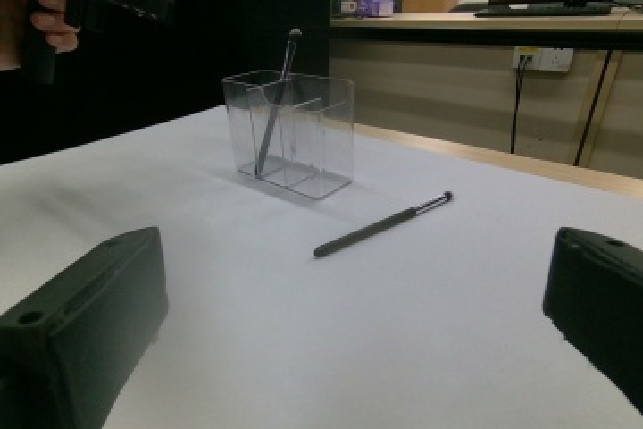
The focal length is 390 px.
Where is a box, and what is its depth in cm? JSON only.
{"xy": [292, 113], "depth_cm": 33.9}
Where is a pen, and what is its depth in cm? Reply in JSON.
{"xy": [442, 199], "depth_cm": 35.2}
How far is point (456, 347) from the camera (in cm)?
21.2
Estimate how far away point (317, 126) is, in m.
0.334
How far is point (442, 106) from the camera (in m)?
1.514
